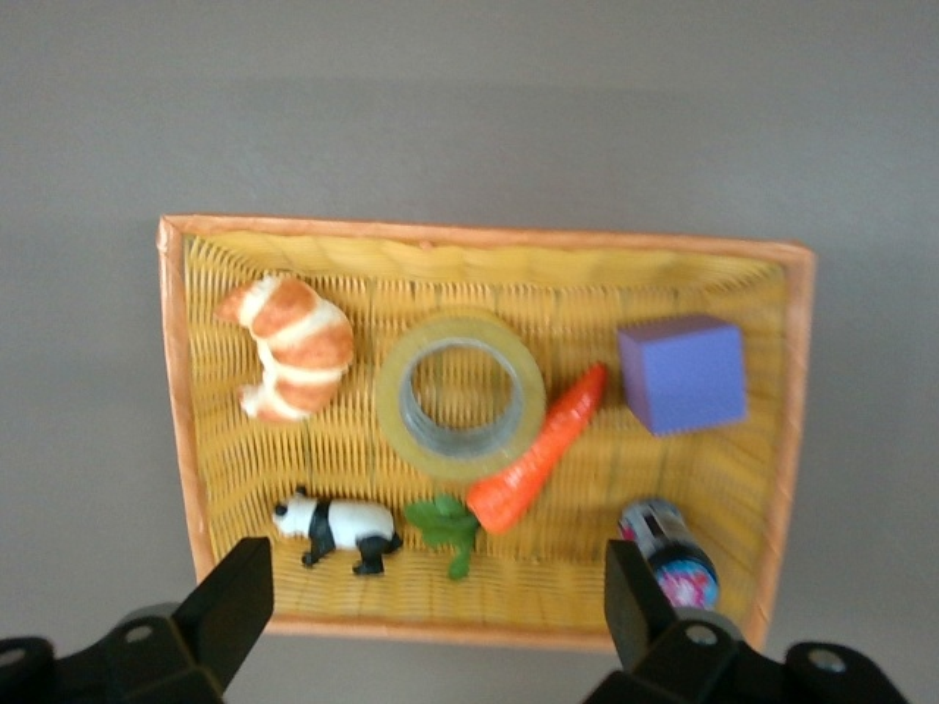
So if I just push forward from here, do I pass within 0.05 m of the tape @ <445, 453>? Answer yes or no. Yes.
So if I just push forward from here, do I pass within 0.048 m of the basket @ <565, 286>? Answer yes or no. No.
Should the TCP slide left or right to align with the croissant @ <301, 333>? Hmm, left.
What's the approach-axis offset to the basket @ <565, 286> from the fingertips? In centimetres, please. Roughly 24.5 cm.
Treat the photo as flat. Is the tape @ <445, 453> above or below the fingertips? In the photo, the tape @ <445, 453> is above the fingertips.
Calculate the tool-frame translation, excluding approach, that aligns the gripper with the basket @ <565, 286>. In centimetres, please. Shift 7.4 cm to the right and 9.1 cm up.
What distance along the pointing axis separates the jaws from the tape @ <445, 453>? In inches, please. Roughly 8.6 in ahead of the tips.
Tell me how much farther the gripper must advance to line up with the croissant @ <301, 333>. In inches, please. Roughly 8.0 in.
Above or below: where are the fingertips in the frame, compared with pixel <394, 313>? In the frame, the fingertips are below pixel <394, 313>.
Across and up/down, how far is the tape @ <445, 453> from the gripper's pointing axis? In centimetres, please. The sideways and vertical offset from the gripper's axis to the tape @ <445, 453> is 1.0 cm to the left and 2.2 cm down.
